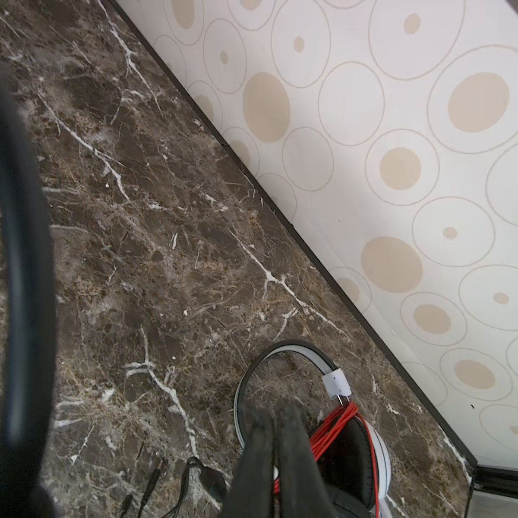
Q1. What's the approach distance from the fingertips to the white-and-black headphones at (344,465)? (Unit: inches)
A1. 5.8 inches

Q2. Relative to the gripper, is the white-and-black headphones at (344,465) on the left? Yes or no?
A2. no

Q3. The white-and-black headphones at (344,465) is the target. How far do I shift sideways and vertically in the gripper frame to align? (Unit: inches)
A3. 3.4 inches to the right / 11.3 inches down

